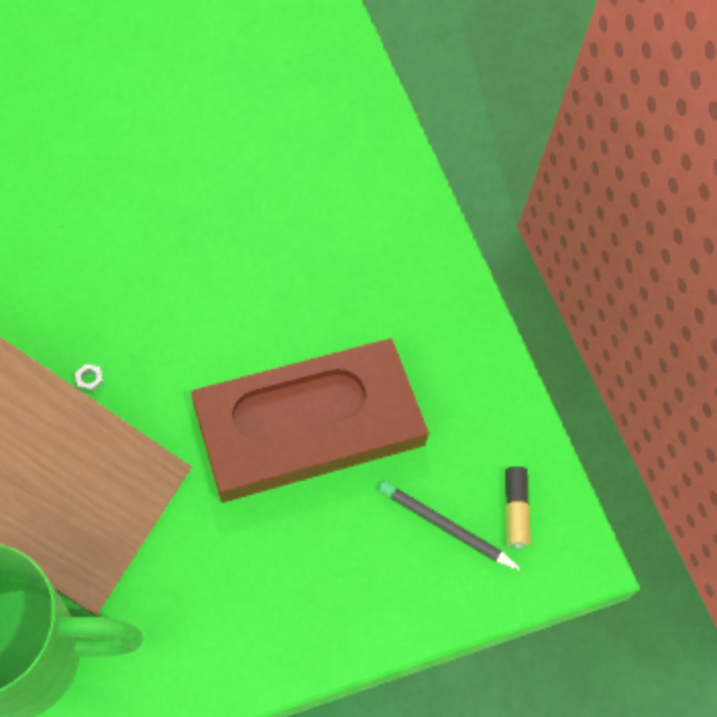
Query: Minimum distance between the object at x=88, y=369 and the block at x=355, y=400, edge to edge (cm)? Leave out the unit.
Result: 6.0
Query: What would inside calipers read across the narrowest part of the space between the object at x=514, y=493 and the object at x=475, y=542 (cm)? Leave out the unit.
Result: 0.4
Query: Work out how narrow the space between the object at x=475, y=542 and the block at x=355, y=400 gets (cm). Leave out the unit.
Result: 1.7
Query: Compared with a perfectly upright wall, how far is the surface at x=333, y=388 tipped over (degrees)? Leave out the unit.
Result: 89
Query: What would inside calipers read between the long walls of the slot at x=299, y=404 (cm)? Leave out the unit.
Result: 3.6
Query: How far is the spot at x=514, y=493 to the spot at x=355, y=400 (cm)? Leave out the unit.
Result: 11.6
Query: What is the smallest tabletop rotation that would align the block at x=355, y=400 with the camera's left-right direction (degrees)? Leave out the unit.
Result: 18
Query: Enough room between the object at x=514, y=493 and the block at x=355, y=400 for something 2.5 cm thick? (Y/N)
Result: Y.
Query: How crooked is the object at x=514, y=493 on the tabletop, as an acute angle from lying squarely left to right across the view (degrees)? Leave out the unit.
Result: 88
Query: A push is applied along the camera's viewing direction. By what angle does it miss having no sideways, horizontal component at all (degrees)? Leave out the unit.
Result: 28
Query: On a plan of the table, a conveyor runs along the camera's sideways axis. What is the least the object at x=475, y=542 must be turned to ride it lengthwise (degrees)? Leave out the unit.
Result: 31
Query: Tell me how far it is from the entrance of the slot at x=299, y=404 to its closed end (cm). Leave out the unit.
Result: 0.8
